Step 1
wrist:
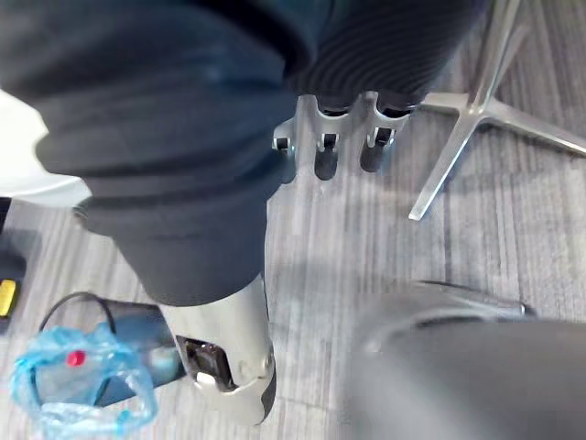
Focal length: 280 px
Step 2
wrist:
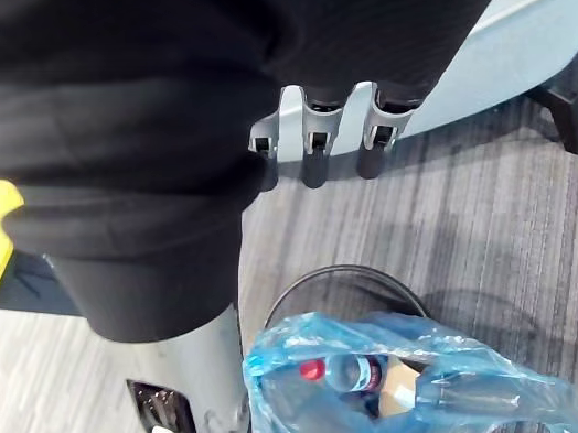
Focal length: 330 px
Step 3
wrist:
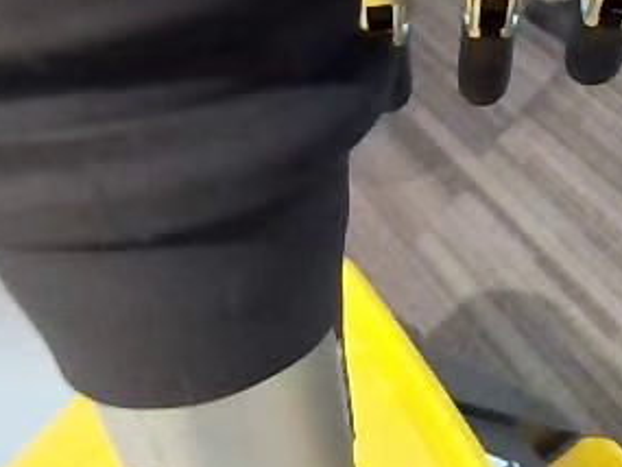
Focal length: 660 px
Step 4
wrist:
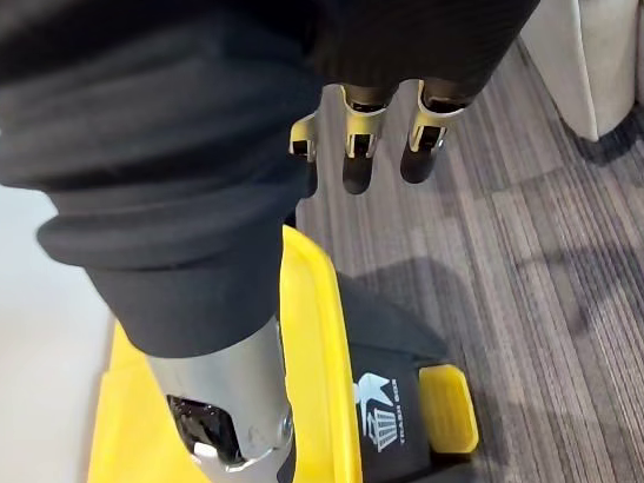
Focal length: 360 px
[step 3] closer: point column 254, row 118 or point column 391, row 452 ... point column 254, row 118
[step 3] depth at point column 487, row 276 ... 27 inches
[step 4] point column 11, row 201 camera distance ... 17 inches
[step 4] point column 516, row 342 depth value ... 21 inches
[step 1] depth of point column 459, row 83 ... 24 inches
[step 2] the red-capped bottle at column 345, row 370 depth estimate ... 17 inches
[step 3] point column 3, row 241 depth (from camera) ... 2 inches
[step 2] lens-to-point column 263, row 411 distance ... 15 inches
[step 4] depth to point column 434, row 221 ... 26 inches
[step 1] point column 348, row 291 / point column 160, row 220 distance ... 20 inches
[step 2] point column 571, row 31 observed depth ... 15 inches
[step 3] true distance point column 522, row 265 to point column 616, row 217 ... 4 inches
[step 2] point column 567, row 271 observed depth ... 19 inches
